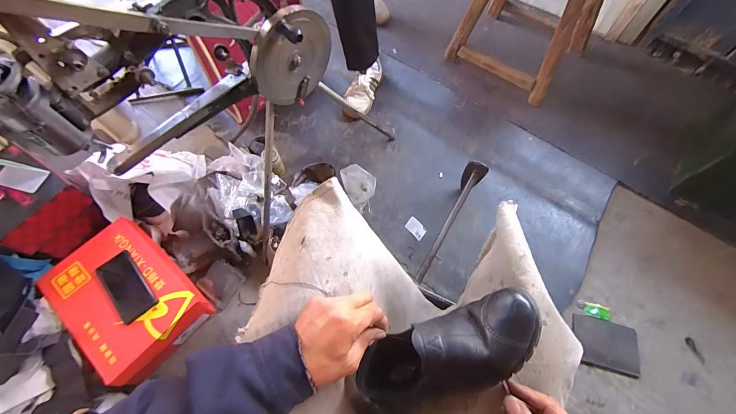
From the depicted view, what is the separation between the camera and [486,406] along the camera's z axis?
1.196 ft

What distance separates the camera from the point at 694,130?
92.7 centimetres

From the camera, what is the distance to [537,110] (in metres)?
1.055

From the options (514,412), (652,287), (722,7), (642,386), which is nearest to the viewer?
(514,412)

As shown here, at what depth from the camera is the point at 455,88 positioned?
1.092 metres

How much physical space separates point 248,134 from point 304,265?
0.652m

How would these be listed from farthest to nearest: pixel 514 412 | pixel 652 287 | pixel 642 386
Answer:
pixel 652 287
pixel 642 386
pixel 514 412

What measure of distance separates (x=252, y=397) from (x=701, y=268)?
113.0 centimetres

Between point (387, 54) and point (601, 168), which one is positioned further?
point (387, 54)

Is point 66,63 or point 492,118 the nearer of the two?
point 66,63

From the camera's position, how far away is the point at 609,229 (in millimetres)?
922

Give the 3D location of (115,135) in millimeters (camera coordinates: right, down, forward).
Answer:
(-730, -206, 947)

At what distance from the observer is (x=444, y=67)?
3.692 feet

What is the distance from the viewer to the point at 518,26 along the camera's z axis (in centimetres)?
118.9

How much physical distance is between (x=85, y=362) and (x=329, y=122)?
2.619 feet

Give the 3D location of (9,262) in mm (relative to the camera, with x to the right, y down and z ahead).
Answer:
(-689, 106, 631)

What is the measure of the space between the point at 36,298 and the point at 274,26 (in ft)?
2.294

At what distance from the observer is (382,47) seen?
3.754 ft

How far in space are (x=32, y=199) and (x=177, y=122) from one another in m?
0.411

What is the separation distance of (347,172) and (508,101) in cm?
59.7

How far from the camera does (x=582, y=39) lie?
1.099m

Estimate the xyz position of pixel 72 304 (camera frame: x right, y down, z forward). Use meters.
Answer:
(-0.594, 0.196, 0.660)
